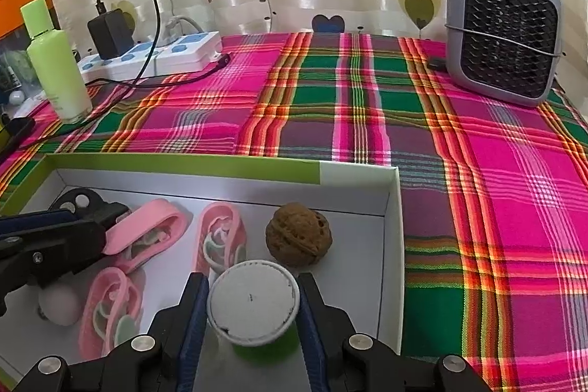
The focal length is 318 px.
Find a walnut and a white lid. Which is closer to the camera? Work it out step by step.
Walnut: at (299, 236), depth ≈ 13.3 cm
White lid: at (253, 303), depth ≈ 10.4 cm
Compare the depths: 10.4 < 13.3
Answer: white lid
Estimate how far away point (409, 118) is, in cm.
21.8
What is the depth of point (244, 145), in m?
0.223
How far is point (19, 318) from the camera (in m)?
0.152
